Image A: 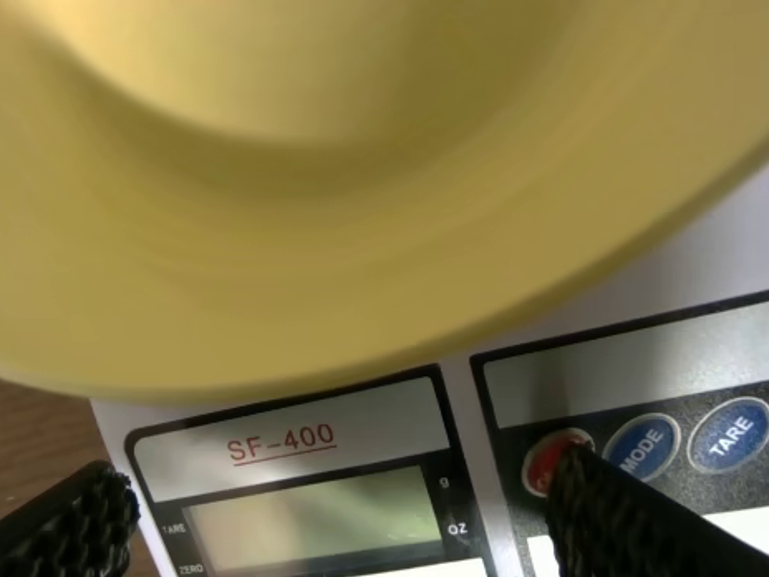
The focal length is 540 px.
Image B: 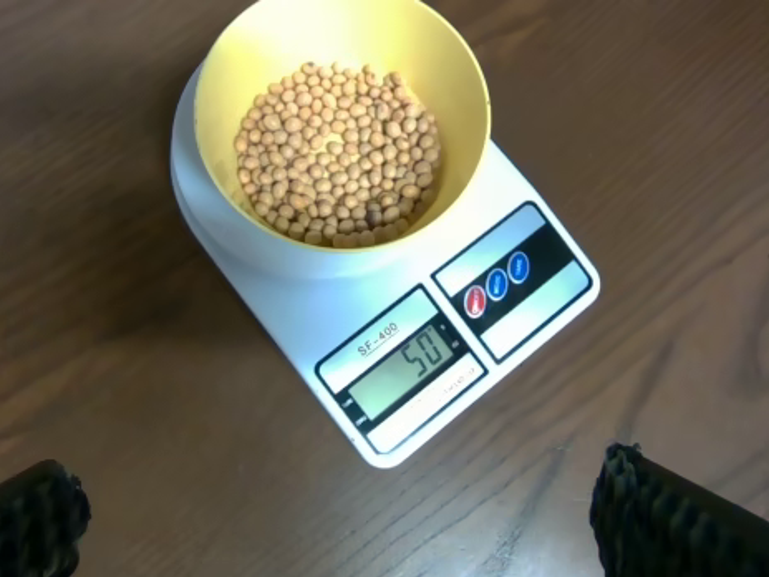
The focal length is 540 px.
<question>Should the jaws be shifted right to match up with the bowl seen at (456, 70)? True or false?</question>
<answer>true</answer>
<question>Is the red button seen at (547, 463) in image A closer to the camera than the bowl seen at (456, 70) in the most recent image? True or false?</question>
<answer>true</answer>
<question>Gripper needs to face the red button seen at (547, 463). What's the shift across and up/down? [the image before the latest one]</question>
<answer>right by 4.0 centimetres, then up by 0.1 centimetres</answer>
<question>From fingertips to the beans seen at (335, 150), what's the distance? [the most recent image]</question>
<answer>about 18.8 centimetres</answer>
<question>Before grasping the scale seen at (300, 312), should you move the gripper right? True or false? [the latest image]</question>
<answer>false</answer>
